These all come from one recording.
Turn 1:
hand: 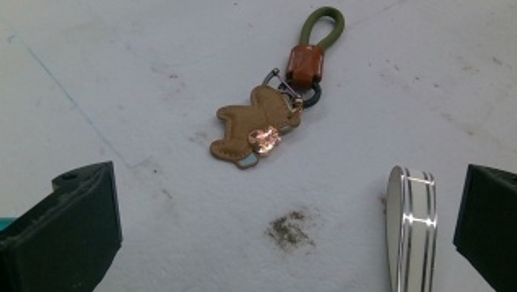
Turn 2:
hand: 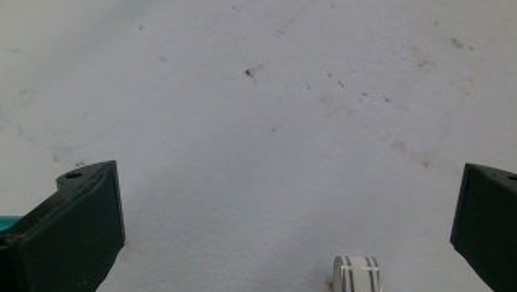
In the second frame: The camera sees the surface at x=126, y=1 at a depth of 25 centimeters.
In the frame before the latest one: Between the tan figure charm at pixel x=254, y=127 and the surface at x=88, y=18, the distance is 16 centimeters.
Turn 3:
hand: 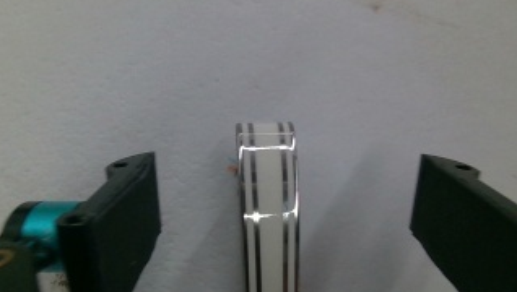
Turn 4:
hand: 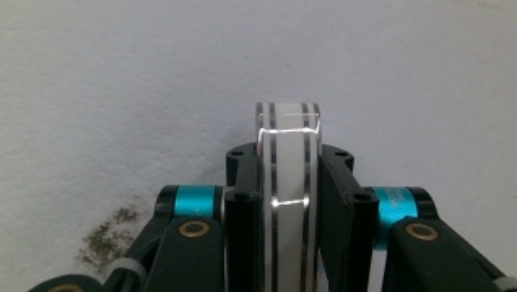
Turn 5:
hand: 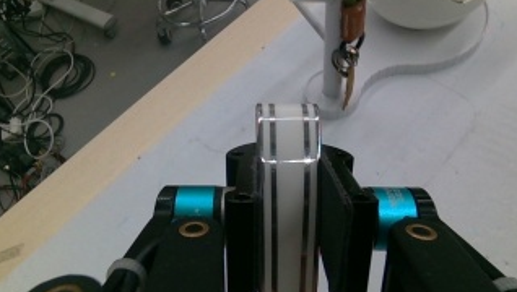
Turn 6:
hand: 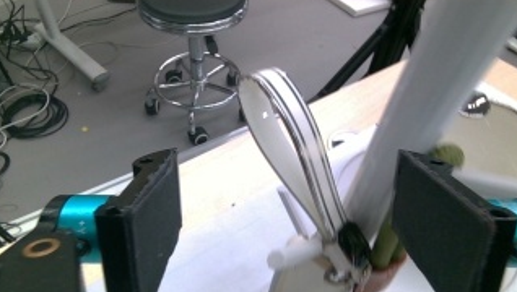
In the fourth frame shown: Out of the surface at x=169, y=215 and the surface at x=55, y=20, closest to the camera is the surface at x=169, y=215.
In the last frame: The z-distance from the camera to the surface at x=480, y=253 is 7 centimeters.
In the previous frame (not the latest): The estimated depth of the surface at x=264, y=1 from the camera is 51 centimeters.
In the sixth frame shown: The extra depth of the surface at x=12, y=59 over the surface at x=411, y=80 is 134 centimeters.
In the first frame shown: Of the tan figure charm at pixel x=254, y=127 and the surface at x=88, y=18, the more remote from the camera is the surface at x=88, y=18.
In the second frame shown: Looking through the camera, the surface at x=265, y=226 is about 18 centimeters away.
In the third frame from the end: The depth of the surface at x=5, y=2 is 13 centimeters.
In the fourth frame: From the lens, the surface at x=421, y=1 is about 14 centimeters away.
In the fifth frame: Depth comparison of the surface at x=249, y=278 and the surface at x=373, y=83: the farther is the surface at x=373, y=83.
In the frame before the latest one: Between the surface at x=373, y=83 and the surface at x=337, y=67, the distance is 9 centimeters.
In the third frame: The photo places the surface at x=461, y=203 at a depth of 8 centimeters.
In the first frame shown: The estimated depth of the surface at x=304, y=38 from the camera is 27 centimeters.
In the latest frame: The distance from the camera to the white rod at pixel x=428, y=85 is 10 centimeters.
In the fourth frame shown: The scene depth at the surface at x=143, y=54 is 13 centimeters.
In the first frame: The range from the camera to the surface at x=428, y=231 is 16 centimeters.
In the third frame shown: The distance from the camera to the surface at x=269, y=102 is 13 centimeters.
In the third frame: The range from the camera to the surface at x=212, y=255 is 11 centimeters.
